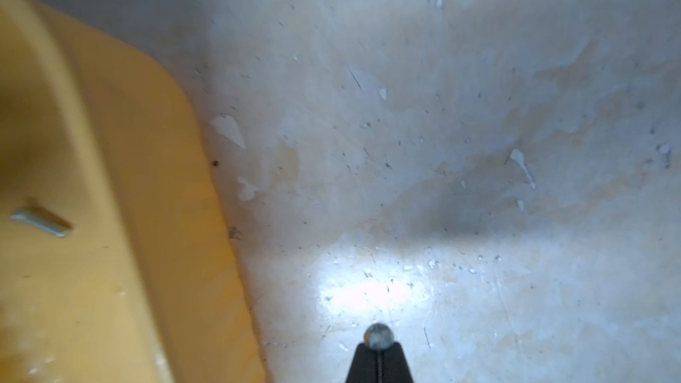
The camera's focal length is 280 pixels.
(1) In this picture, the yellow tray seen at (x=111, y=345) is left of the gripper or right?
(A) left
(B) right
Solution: A
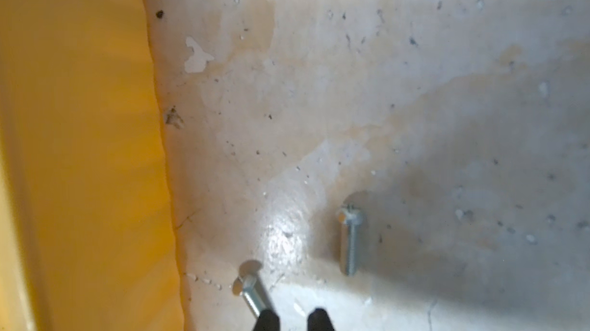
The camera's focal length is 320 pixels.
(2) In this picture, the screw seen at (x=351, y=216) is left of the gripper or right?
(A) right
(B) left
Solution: A
